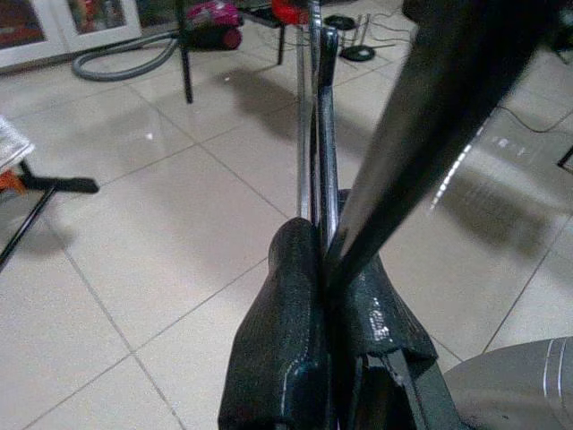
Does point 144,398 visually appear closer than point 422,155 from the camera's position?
No

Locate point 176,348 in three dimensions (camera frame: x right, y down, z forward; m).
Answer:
(-0.252, 0.297, 0.826)

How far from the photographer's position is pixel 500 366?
397 mm

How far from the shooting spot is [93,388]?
0.760m

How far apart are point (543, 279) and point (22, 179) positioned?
5.099 feet

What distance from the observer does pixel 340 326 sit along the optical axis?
6.2 cm

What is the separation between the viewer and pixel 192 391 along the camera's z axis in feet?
2.544

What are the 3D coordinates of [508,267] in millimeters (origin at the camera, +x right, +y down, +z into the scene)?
(652, 145, 1071)

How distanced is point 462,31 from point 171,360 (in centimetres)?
88.0

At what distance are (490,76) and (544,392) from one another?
39.2cm

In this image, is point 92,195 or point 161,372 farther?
point 92,195

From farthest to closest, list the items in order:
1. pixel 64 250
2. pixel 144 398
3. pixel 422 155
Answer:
pixel 64 250 > pixel 144 398 > pixel 422 155

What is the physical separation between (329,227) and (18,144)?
0.799m

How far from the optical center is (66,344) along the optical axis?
0.809 meters

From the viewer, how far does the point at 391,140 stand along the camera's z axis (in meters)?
0.064

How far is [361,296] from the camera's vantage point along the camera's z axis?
0.209 feet

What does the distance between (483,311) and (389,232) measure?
1063mm

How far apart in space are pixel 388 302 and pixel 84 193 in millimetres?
1205

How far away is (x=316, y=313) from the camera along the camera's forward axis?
0.065m

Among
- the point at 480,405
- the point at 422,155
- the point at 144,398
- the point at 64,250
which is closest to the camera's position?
the point at 422,155

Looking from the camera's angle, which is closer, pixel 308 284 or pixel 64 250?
pixel 308 284

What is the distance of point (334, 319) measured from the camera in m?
0.064

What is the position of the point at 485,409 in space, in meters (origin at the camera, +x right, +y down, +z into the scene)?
(0.216, 0.209, 0.395)
